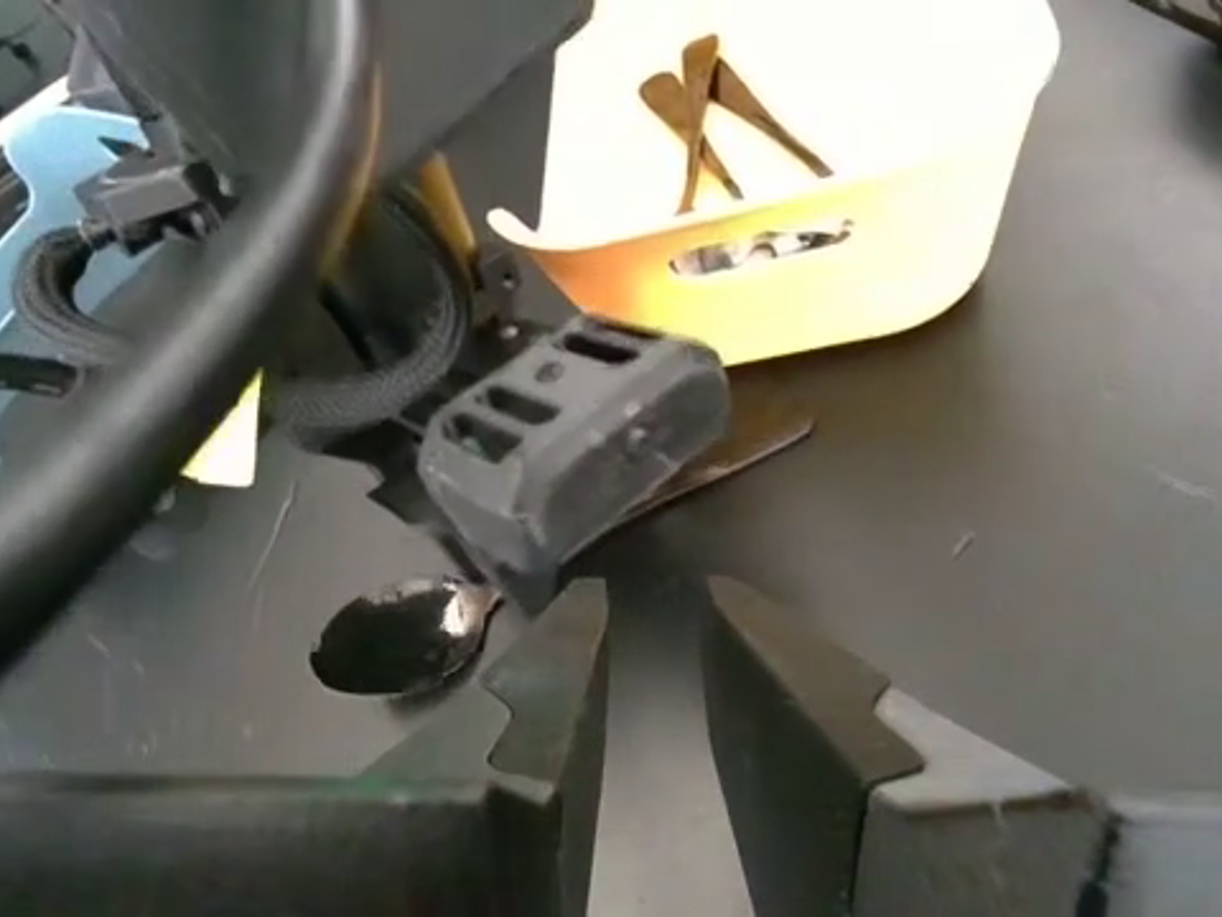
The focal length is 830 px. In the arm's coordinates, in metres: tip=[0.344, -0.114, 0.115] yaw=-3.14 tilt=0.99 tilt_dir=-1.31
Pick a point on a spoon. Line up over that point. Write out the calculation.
Spoon: pixel (393, 640)
Going straight down, the gripper lands at: (798, 804)
Gap right in the picture ~ -0.123 m
Gap up in the picture ~ 0.059 m
Picture right, in the arm's axes = (cos(yaw), sin(yaw)) = (cos(-3.14), sin(-3.14)) = (-1.000, -0.002)
Picture up, in the arm's axes = (-sin(yaw), cos(yaw)) = (0.002, -1.000)
Move = gap right * picture right + gap up * picture up = -0.123 * (-1.000, -0.002) + 0.059 * (0.002, -1.000) = (0.123, -0.059) m
Goal = tip + move = (0.344, -0.114) + (0.123, -0.059) = (0.467, -0.173) m
Length of the move = sqrt(0.123**2 + (-0.059)**2) = 0.136 m
Lined up before moving (within 0.02 m)? 0.136 >= 0.02, so no
